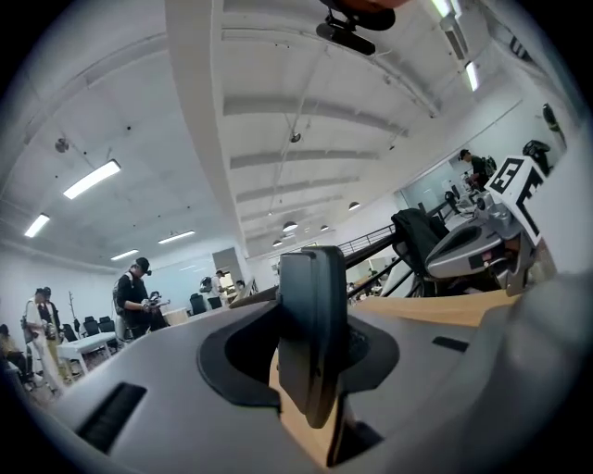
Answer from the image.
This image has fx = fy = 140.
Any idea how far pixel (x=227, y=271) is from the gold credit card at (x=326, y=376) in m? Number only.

Can't see any gold credit card

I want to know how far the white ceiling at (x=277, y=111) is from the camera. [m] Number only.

1.97

